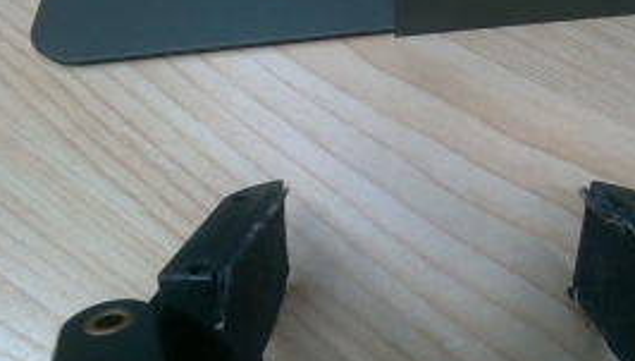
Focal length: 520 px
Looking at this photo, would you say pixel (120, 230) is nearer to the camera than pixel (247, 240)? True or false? False
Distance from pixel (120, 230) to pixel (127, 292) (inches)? Roughly 0.6 inches
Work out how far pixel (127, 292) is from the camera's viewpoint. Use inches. Roughly 4.5 inches
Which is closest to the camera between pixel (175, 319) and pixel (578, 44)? Pixel (175, 319)
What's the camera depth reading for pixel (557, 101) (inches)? Roughly 4.9 inches
